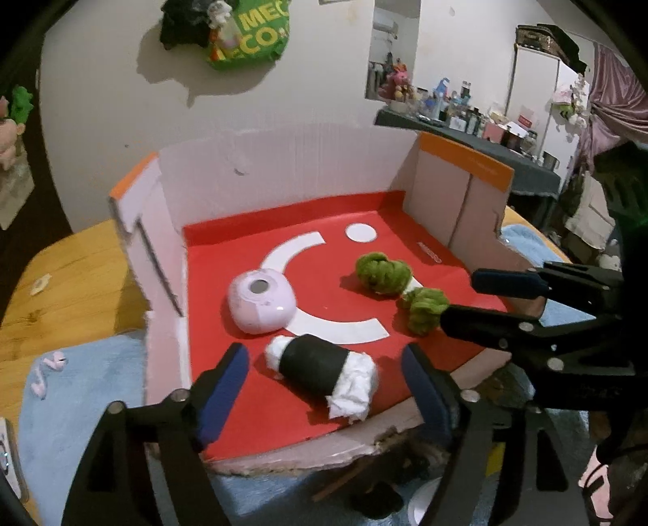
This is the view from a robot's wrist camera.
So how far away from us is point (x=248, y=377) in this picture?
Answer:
Approximately 13.9 cm
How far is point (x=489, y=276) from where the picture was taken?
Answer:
Approximately 13.5 cm
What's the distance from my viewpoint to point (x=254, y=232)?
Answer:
Approximately 24.4 cm
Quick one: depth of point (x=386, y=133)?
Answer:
Approximately 22.7 cm
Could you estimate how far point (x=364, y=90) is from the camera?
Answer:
Approximately 100.7 cm
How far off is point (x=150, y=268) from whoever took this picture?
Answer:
Approximately 12.8 cm
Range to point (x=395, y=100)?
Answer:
Approximately 103.5 cm
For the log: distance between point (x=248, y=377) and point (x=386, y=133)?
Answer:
Approximately 26.1 cm
